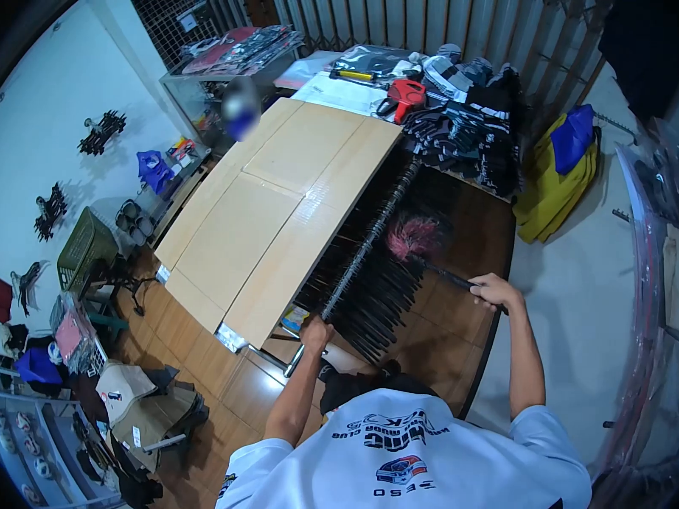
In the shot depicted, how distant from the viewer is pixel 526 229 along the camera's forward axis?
1107 mm

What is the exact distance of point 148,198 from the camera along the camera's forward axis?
1707 millimetres

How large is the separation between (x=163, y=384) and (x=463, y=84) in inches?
95.37

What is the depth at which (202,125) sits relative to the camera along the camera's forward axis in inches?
68.45

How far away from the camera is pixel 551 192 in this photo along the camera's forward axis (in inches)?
34.68

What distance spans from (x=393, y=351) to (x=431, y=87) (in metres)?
1.346

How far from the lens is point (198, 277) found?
0.634 metres

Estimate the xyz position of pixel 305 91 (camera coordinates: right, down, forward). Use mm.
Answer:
(-136, -639, 868)

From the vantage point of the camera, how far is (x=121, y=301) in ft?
5.648

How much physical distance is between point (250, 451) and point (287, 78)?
1418 millimetres

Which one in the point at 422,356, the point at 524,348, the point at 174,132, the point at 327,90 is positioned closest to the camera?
the point at 524,348

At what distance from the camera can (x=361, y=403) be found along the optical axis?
48.1 cm

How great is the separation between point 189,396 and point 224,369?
35.5cm

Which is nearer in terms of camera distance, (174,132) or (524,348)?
(524,348)

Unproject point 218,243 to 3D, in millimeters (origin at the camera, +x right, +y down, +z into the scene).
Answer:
(-329, -31, 654)

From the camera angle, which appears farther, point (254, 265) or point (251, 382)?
point (251, 382)

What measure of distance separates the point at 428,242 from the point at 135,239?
6.617 feet

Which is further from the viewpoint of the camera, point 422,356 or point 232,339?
point 422,356

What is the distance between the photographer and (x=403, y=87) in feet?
2.431

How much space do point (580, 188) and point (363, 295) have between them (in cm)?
102.2

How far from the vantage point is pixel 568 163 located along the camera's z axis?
72.4 centimetres

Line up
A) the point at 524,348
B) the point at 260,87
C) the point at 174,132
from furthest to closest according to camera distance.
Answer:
the point at 174,132, the point at 260,87, the point at 524,348

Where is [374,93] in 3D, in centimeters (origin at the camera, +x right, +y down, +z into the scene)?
(12.4, -59.2, 81.8)
